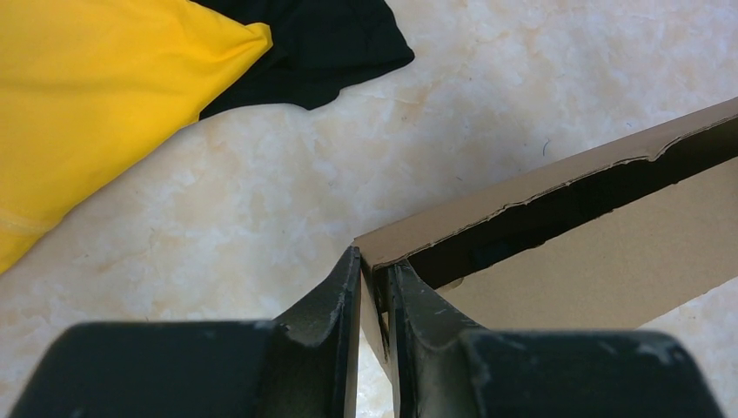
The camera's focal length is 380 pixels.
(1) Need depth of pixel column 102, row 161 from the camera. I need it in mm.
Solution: about 294 mm
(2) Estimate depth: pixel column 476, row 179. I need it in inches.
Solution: about 15.1 in
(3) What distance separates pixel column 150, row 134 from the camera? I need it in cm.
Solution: about 30.5 cm
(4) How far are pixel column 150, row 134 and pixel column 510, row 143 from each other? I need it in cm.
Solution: about 33.8 cm
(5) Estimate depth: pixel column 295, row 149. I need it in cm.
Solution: about 36.3 cm
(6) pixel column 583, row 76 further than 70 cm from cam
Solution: no
